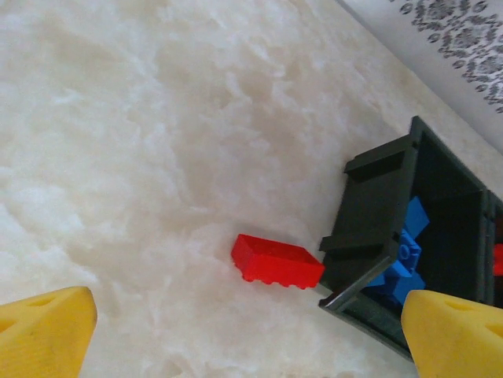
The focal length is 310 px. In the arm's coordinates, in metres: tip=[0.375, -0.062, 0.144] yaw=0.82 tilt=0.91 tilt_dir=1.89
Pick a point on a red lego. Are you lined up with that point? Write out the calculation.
Red lego: at (269, 261)
Where the gripper would land if lowered straight down: (141, 297)
Gap right in the image ≈ 0.076 m
Gap up in the image ≈ 0.024 m
Image right, in the arm's axes = (cos(yaw), sin(yaw)) = (cos(0.82), sin(0.82)) = (0.682, 0.731)
Image up, in the arm's axes = (-sin(yaw), cos(yaw)) = (-0.731, 0.682)
Move = gap right × image right + gap up × image up = 0.076 × (0.682, 0.731) + 0.024 × (-0.731, 0.682) = (0.034, 0.072) m
Goal = tip + move = (0.375, -0.062) + (0.034, 0.072) = (0.409, 0.010) m
Length of the move = √(0.034² + 0.072²) = 0.080 m
Lined up (within 0.02 m)? 0.080 ≥ 0.02, so no
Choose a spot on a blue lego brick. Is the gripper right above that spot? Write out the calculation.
Blue lego brick: at (416, 218)
Where the gripper would land if lowered straight down: (141, 297)
Gap right in the image ≈ 0.254 m
Gap up in the image ≈ 0.075 m
Image right, in the arm's axes = (cos(yaw), sin(yaw)) = (cos(0.82), sin(0.82)) = (0.682, 0.731)
Image up, in the arm's axes = (-sin(yaw), cos(yaw)) = (-0.731, 0.682)
Move = gap right × image right + gap up × image up = 0.254 × (0.682, 0.731) + 0.075 × (-0.731, 0.682) = (0.118, 0.237) m
Goal = tip + move = (0.375, -0.062) + (0.118, 0.237) = (0.493, 0.175) m
Length of the move = √(0.118² + 0.237²) = 0.265 m
Lined up (within 0.02 m)? 0.265 ≥ 0.02, so no
